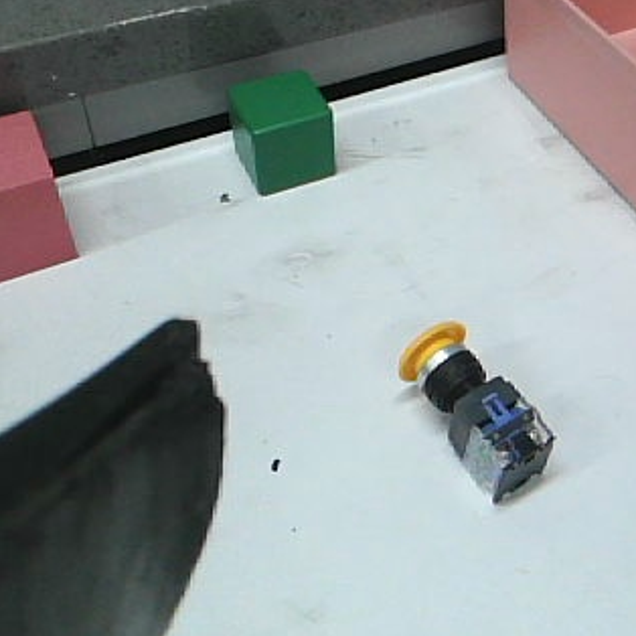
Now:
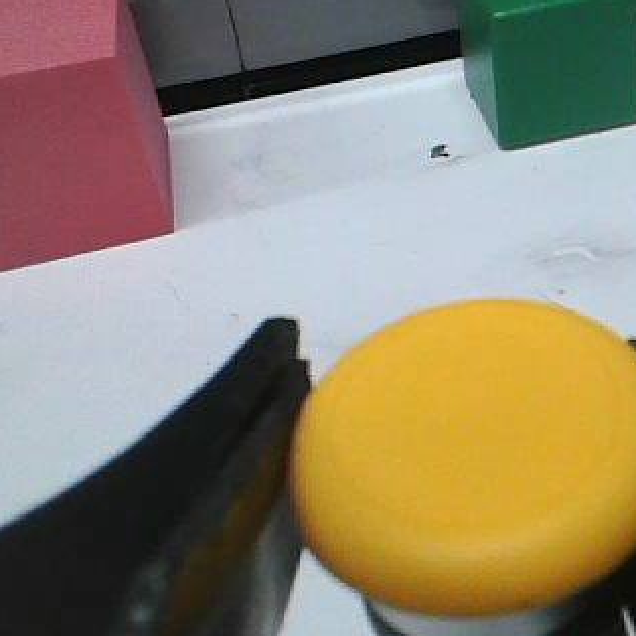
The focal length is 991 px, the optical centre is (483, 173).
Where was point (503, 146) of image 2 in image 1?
[260, 194]
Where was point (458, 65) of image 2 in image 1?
[230, 137]
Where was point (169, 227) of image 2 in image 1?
[76, 255]
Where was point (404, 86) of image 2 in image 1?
[198, 153]
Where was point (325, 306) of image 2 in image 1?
[173, 294]
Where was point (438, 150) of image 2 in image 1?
[224, 197]
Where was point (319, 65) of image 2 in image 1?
[143, 141]
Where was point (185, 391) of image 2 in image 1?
[111, 343]
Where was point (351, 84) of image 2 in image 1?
[164, 152]
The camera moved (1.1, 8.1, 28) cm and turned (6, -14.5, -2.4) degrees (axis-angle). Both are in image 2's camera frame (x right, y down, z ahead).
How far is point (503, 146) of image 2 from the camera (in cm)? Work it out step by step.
In image 1: (260, 194)
Lens distortion: small
With the camera's turn undone = (260, 194) rotated by (-6, 14.5, 2.4) degrees = (511, 293)
Parallax in y = 293 − 146 = 147 px
Pixels from centre = 293 − 173 = 120 px
Depth = (focal length × move down − pixels from centre × move ahead) / parallax = (991 × 8.1 − 120 × 28) / 147 = (8027.1 − 3360) / 147 = 4667.1 / 147 = 31.7 cm
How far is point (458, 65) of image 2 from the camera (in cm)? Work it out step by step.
In image 1: (230, 137)
Lens distortion: small
With the camera's turn undone = (230, 137) rotated by (-6, 14.5, 2.4) degrees = (486, 236)
Parallax in y = 236 − 65 = 171 px
Pixels from centre = 236 − 173 = 63 px
Depth = (focal length × move down − pixels from centre × move ahead) / parallax = (991 × 8.1 − 63 × 28) / 171 = (8027.1 − 1764) / 171 = 6263.1 / 171 = 36.6 cm
